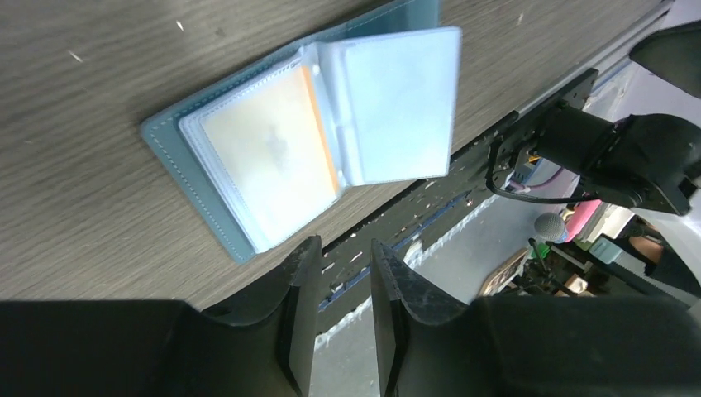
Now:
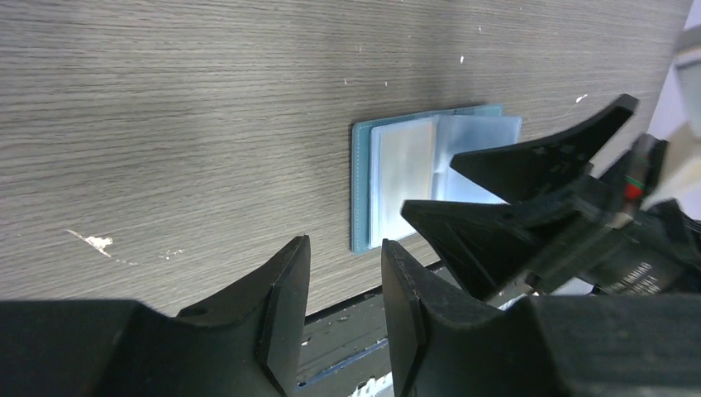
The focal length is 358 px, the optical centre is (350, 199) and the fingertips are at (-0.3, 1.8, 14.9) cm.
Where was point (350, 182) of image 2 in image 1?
[184, 196]
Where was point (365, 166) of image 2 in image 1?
[198, 174]
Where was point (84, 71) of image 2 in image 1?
out of view
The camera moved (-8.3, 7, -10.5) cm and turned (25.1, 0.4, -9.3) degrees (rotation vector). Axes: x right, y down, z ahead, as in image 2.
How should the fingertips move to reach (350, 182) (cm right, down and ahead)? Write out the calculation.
Same point in image 1: (184, 196)
Lens distortion: small
Corrected for the turn = (184, 196) rotated by (-25.1, -0.4, 9.3) degrees = (157, 331)
Parallax in x = 157 - 350 = -193 px
Pixels from centre = 157 - 350 = -193 px
Depth = (focal length × move right - pixels from centre × move ahead) / parallax = (358 × (-8.3) - (-193) × (-10.5)) / (-193) = (-2971.4 - 2026.5) / (-193) = -4997.9 / (-193) = 25.9 cm
Right of the camera = (x - centre x) × depth / focal length = (350 - 350) × 25.9 / 358 = 0.0 cm
Down from the camera = (y - centre y) × depth / focal length = (182 - 199) × 25.9 / 358 = -1.2 cm
From the fingertips = (right, down, depth) - fingertips = (0.0, -1.2, 25.9) - (-0.3, 1.8, 14.9) = (0.3, -3.0, 11.0) cm
Between the fingers? no
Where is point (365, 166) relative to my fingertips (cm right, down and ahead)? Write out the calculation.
Same point in image 1: (198, 174)
Lens distortion: small
Corrected for the turn = (198, 174) rotated by (-25.1, -0.4, 9.3) degrees = (180, 309)
Parallax in x = 180 - 365 = -185 px
Pixels from centre = 180 - 350 = -170 px
Depth = (focal length × move right - pixels from centre × move ahead) / parallax = (358 × (-8.3) - (-170) × (-10.5)) / (-185) = (-2971.4 - 1785) / (-185) = -4756.4 / (-185) = 25.7 cm
Right of the camera = (x - centre x) × depth / focal length = (365 - 350) × 25.7 / 358 = 1.1 cm
Down from the camera = (y - centre y) × depth / focal length = (166 - 199) × 25.7 / 358 = -2.4 cm
From the fingertips = (right, down, depth) - fingertips = (1.1, -2.4, 25.7) - (-0.3, 1.8, 14.9) = (1.4, -4.2, 10.8) cm
Between the fingers? no
